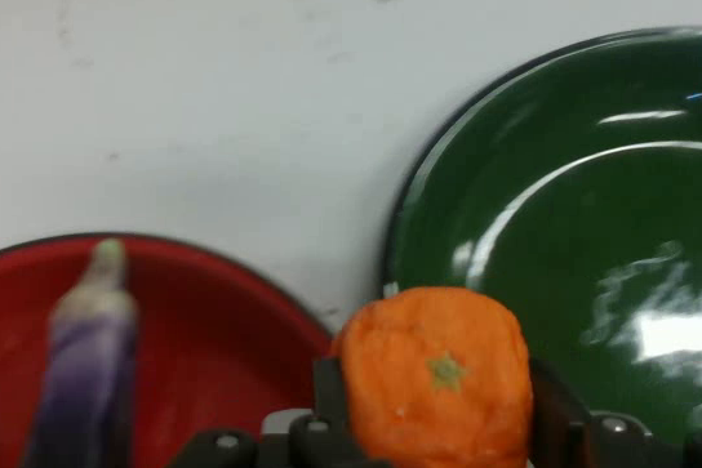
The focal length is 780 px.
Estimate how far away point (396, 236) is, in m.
0.276
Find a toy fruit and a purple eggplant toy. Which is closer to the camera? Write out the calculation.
Toy fruit: pixel (441, 393), depth: about 16.0 cm
Purple eggplant toy: pixel (83, 388), depth: about 26.7 cm
Depths: 16.0 < 26.7
Answer: toy fruit
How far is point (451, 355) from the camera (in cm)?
16.6
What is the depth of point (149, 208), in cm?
34.0
